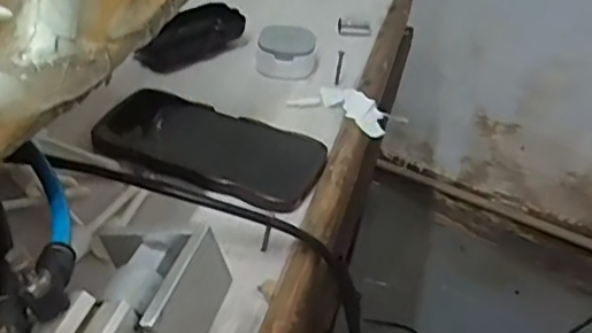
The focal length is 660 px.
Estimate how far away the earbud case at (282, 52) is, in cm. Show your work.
Opposite edges: (255, 54), (316, 54)
Actual size parallel to the image plane: about 5.5 cm
Size in the image = 316 - 255 = 61 px
Distance = focal length * actual size / size in the image = 660 * 5.5 / 61 = 59.5 cm
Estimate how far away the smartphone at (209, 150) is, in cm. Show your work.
Opposite edges: (101, 118), (316, 184)
Actual size parallel to the image plane: about 16.9 cm
Size in the image = sqrt((316 - 101)^2 + (184 - 118)^2) = 225 px
Distance = focal length * actual size / size in the image = 660 * 16.9 / 225 = 49.6 cm
